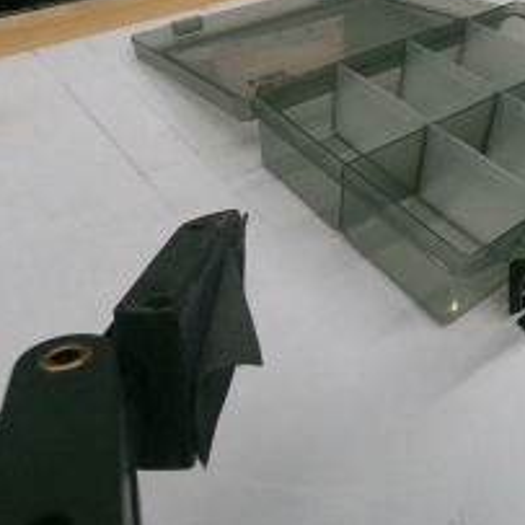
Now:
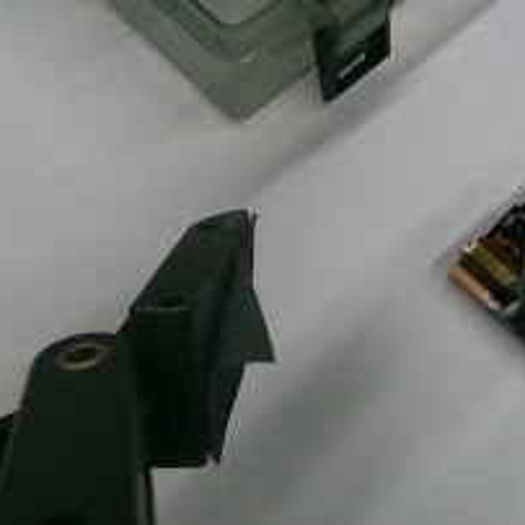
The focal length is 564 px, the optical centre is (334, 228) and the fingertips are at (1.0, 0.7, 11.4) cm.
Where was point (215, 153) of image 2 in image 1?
[428, 347]
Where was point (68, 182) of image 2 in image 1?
[319, 360]
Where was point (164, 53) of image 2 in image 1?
[386, 272]
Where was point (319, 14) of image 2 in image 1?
[516, 249]
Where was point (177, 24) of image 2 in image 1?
[410, 250]
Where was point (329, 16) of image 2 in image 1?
out of view
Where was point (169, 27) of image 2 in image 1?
[399, 248]
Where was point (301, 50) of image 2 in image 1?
[497, 274]
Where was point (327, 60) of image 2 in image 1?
[518, 282]
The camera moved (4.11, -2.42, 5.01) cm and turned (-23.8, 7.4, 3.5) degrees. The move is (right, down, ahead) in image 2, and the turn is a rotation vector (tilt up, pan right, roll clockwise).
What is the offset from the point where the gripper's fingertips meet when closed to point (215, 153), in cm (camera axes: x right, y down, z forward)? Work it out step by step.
Match in image 1: (428, 347)
Lens distortion: small
Without the rotation = (428, 347) rotated by (23.8, -7.4, -3.5) degrees = (353, 105)
Shift in x = 353 - 215 = 138 px
Pixels from centre = 353 - 334 = 19 px
Depth = (focal length * move right - pixels from centre * move ahead) / shift = (564 * 4.11 - 19 * 5.01) / 138 = (2318.04 - 95.19) / 138 = 2222.85 / 138 = 16.1 cm
Right of the camera = (x - centre x) * depth / focal length = (215 - 334) * 16.1 / 564 = -3.4 cm
Down from the camera = (y - centre y) * depth / focal length = (153 - 228) * 16.1 / 564 = -2.1 cm
Offset = (right, down, depth) - fingertips = (-3.4, -2.1, 16.1) - (1.0, 0.7, 11.4) = (-4.4, -2.8, 4.7) cm
Between the fingers? no
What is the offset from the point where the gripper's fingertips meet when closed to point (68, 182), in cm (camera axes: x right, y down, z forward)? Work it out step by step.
Match in image 1: (319, 360)
Lens distortion: small
Without the rotation = (319, 360) rotated by (23.8, -7.4, -3.5) degrees = (246, 125)
Shift in x = 246 - 68 = 178 px
Pixels from centre = 246 - 334 = -88 px
Depth = (focal length * move right - pixels from centre * move ahead) / shift = (564 * 4.11 - (-88) * 5.01) / 178 = (2318.04 - (-440.88)) / 178 = 2758.92 / 178 = 15.5 cm
Right of the camera = (x - centre x) * depth / focal length = (68 - 334) * 15.5 / 564 = -7.3 cm
Down from the camera = (y - centre y) * depth / focal length = (182 - 228) * 15.5 / 564 = -1.3 cm
Offset = (right, down, depth) - fingertips = (-7.3, -1.3, 15.5) - (1.0, 0.7, 11.4) = (-8.3, -2.0, 4.1) cm
Between the fingers? no
